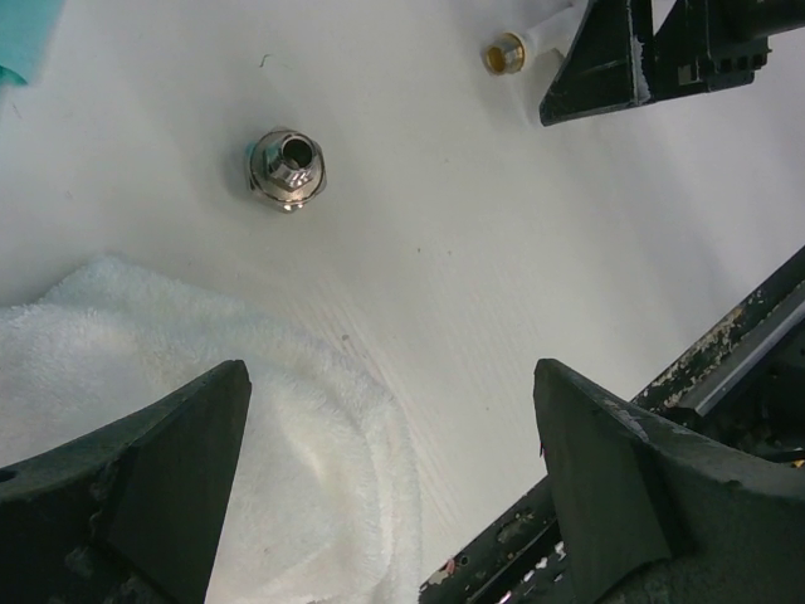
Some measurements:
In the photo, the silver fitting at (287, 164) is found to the left of the gripper.
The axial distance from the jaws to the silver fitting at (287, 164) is 5.1 in.
